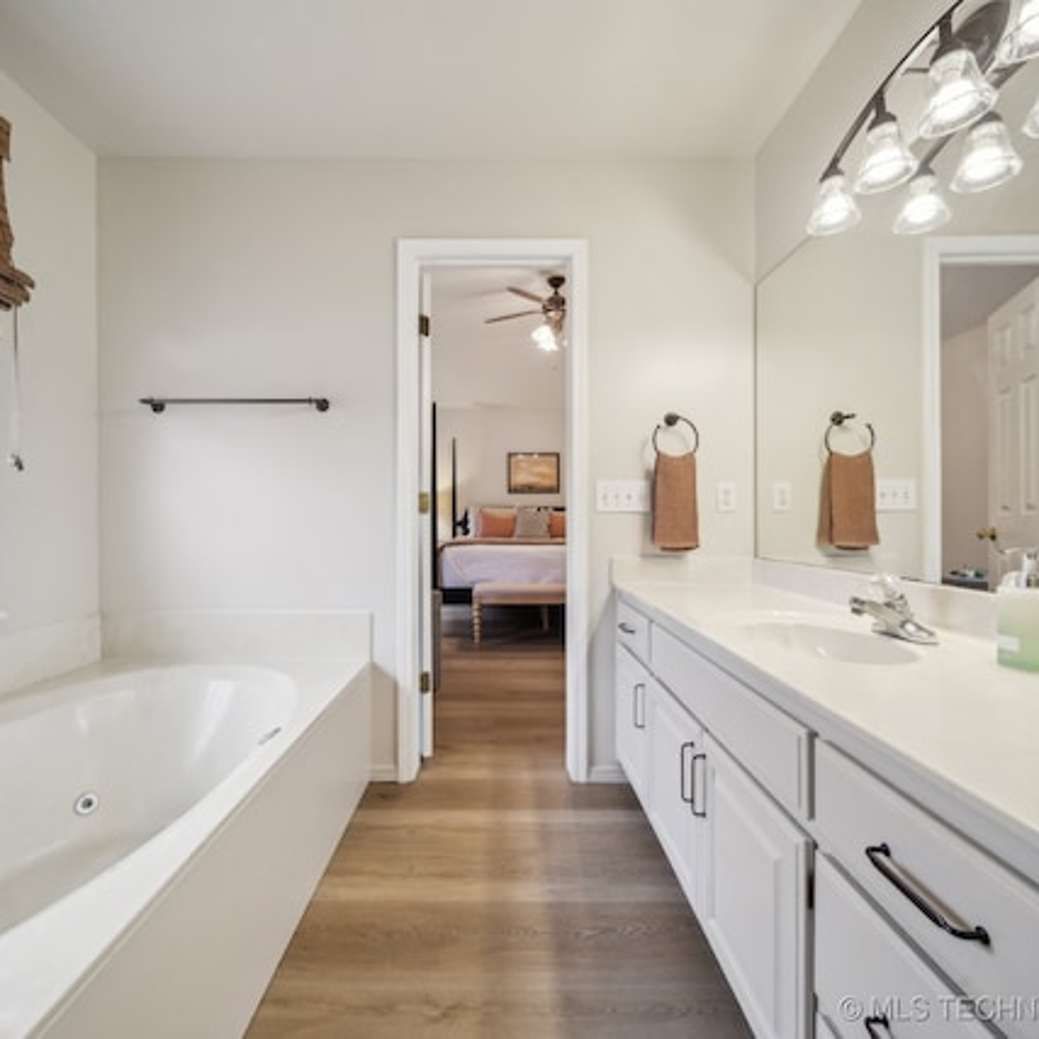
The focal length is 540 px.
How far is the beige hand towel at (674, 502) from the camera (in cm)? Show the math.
Edge pixels: (675, 454), (674, 552)
Real size ≈ 35.5 cm
Size in pixels = sqrt((675 - 674)^2 + (552 - 454)^2) = 98 px
Distance from the camera = focal length * real size / size in pixels = 540 * 35.5 / 98 = 195.6 cm
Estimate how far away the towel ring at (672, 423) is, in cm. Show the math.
Edge pixels: (652, 436), (700, 436)
Real size ≈ 18.0 cm
Size in pixels = 700 - 652 = 48 px
Distance from the camera = focal length * real size / size in pixels = 540 * 18.0 / 48 = 202.5 cm
